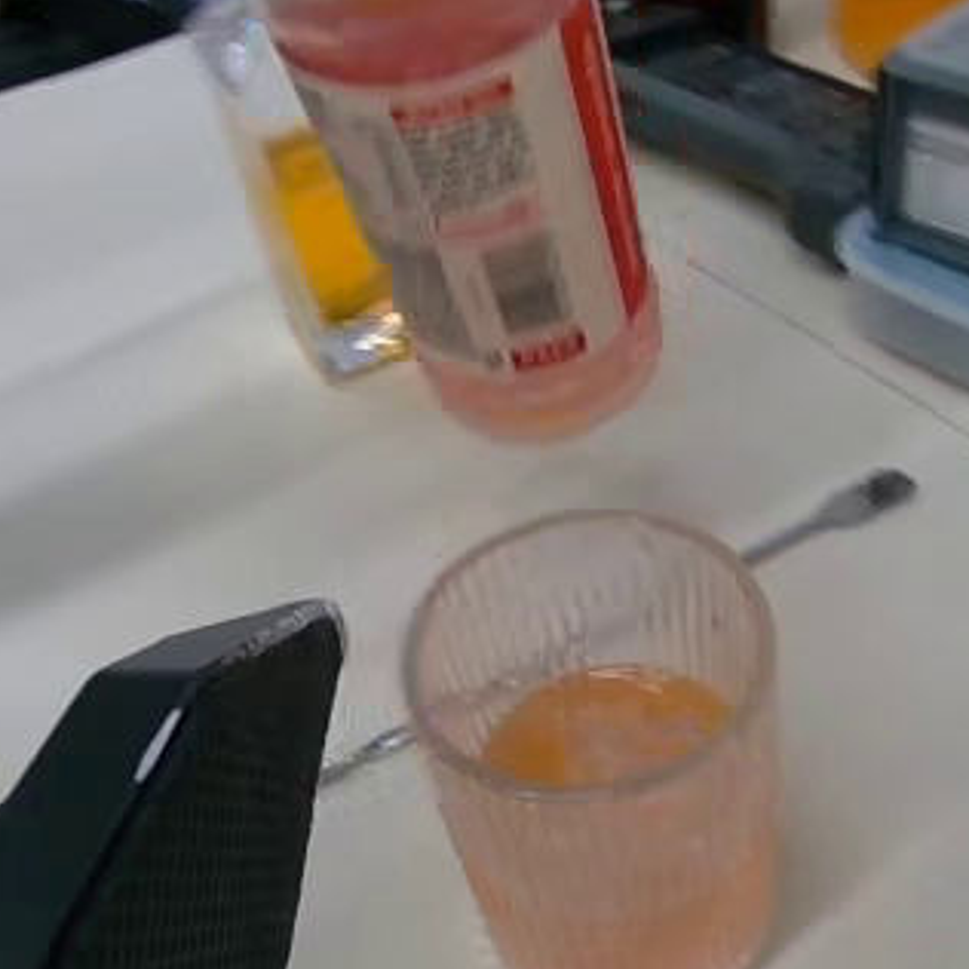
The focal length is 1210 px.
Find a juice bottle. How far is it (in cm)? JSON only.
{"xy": [436, 29], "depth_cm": 23.0}
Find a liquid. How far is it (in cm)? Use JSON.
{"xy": [627, 903], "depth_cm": 22.1}
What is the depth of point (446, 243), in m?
0.260
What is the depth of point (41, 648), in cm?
34.9
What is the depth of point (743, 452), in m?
0.394
